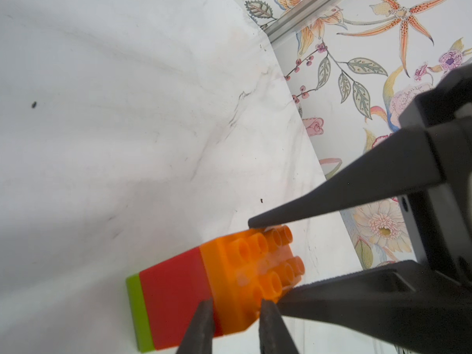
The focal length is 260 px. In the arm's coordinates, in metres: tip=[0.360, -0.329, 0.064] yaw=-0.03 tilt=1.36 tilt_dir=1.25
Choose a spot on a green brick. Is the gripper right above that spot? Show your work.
Green brick: at (145, 345)
Where the gripper would land: (167, 332)
Gap right in the picture ≈ -0.001 m
Gap up in the picture ≈ -0.003 m
Picture right, in the arm's axes = (cos(yaw), sin(yaw)) = (cos(-0.03), sin(-0.03)) = (1.000, -0.030)
Picture up, in the arm's axes = (-sin(yaw), cos(yaw)) = (0.030, 1.000)
Move = gap right * picture right + gap up * picture up = -0.001 * (1.000, -0.030) + (-0.003) * (0.030, 1.000) = (-0.001, -0.003) m
Target = tip + move = (0.360, -0.329) + (-0.001, -0.003) = (0.359, -0.332) m
Length of the move = sqrt((-0.001)^2 + (-0.003)^2) = 0.003 m
Lined up (within 0.02 m)? 0.003 < 0.02, so yes
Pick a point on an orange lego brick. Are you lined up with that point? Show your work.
Orange lego brick: at (252, 267)
Where the gripper would land: (167, 332)
Gap right in the picture ≈ -0.002 m
Gap up in the picture ≈ 0.014 m
Picture right, in the arm's axes = (cos(yaw), sin(yaw)) = (cos(-0.03), sin(-0.03)) = (1.000, -0.030)
Picture up, in the arm's axes = (-sin(yaw), cos(yaw)) = (0.030, 1.000)
Move = gap right * picture right + gap up * picture up = -0.002 * (1.000, -0.030) + 0.014 * (0.030, 1.000) = (-0.002, 0.014) m
Target = tip + move = (0.360, -0.329) + (-0.002, 0.014) = (0.358, -0.315) m
Length of the move = sqrt((-0.002)^2 + 0.014^2) = 0.014 m
Lined up (within 0.02 m)? 0.014 < 0.02, so yes
